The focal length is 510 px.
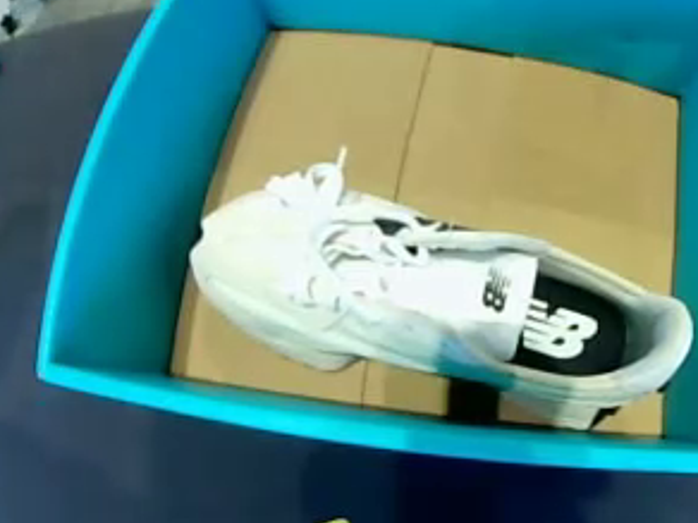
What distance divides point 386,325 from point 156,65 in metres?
0.21

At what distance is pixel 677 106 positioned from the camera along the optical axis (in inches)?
13.55

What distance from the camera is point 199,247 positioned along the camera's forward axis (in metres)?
0.30

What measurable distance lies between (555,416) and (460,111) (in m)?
0.23

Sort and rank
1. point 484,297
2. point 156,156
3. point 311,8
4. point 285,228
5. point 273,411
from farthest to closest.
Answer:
point 311,8 > point 156,156 > point 285,228 > point 484,297 > point 273,411

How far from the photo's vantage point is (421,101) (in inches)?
14.55

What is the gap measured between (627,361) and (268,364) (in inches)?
8.99

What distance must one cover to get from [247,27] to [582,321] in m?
0.33

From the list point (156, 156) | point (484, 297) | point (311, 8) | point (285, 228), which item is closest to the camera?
point (484, 297)

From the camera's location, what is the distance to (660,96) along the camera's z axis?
0.35m

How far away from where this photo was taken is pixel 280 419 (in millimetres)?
192

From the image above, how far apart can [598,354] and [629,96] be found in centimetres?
22.8

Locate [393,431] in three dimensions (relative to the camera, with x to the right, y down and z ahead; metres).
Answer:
(0.015, 0.064, 0.185)

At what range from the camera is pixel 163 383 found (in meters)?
0.24

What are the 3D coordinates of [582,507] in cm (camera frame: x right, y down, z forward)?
(15.0, 16.7, 28.3)

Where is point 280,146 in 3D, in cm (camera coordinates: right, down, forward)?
(-5.5, -8.6, 37.6)

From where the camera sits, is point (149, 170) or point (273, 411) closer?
point (273, 411)

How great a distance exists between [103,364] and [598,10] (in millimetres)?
382

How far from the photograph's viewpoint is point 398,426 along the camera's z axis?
0.19 meters

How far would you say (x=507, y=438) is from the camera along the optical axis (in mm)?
179

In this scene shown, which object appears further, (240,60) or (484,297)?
(240,60)

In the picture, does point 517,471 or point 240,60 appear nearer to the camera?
point 517,471

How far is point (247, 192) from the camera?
0.37 meters
